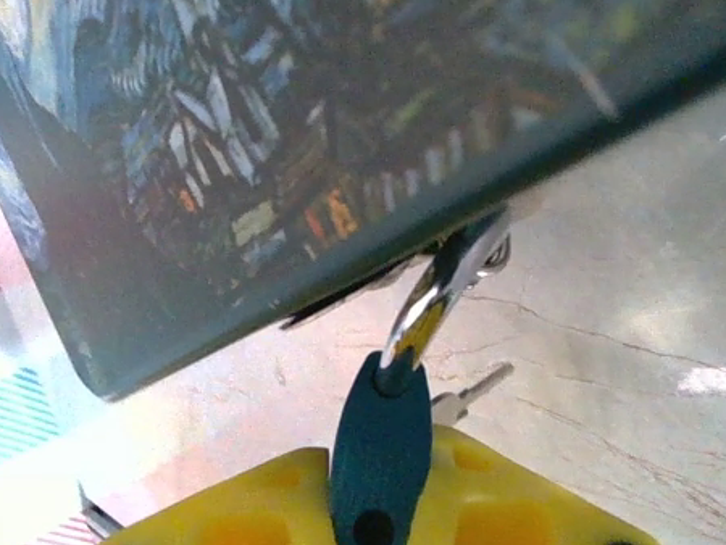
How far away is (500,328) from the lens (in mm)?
143

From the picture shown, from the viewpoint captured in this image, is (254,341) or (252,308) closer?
(252,308)

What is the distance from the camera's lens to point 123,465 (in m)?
0.483

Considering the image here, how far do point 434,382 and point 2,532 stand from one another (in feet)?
2.256

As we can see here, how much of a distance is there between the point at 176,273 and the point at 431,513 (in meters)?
0.042

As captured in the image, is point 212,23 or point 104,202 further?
point 104,202

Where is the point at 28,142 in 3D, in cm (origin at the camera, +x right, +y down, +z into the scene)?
(-5.6, -2.2, 10.3)

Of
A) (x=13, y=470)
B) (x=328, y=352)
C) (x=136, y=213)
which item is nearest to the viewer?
(x=136, y=213)

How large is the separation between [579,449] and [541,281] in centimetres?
3.9

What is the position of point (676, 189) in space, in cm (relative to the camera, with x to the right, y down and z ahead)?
(5.1, -1.4, 10.2)

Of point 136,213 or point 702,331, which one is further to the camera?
point 702,331

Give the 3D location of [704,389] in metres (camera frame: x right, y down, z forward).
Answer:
(0.060, 0.020, 0.112)

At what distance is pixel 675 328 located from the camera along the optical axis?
112 mm

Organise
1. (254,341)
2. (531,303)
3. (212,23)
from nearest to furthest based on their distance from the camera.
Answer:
1. (212,23)
2. (531,303)
3. (254,341)

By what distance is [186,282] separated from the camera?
0.262ft

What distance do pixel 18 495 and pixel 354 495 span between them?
743mm

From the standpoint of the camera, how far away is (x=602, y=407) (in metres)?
0.130

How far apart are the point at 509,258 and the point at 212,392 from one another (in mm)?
194

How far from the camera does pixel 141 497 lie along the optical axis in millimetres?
477

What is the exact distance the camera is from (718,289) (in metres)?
0.103

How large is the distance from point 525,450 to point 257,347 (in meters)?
0.117

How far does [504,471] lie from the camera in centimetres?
8.0

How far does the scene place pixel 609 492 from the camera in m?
0.137
